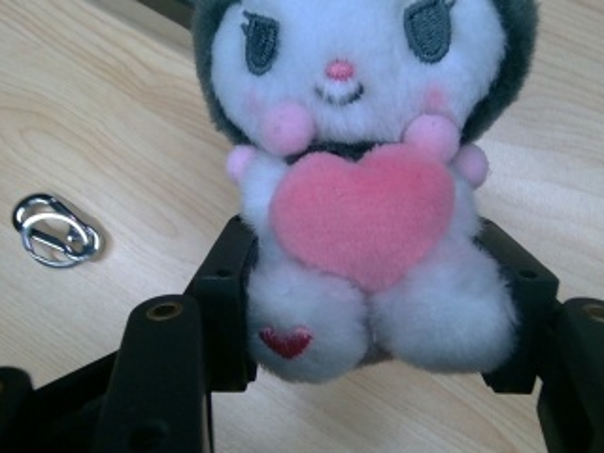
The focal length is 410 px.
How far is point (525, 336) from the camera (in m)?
0.074
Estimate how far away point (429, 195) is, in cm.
6.5
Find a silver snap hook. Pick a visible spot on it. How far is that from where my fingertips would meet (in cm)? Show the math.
Where the fingertips would meet: at (356, 250), depth ≈ 11.2 cm
Silver snap hook: at (70, 244), depth ≈ 20.7 cm
Ahead = object depth - fingertip depth = 20.7 - 11.2 = 9.5 cm
Right of the fingertips ≈ -13.7 cm
Down from the fingertips ≈ 0.3 cm
Distance = sqrt(ahead^2 + right^2 + down^2) = sqrt(9.5^2 + (-13.7)^2 + 0.3^2) = 16.7 cm
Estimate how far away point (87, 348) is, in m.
0.203
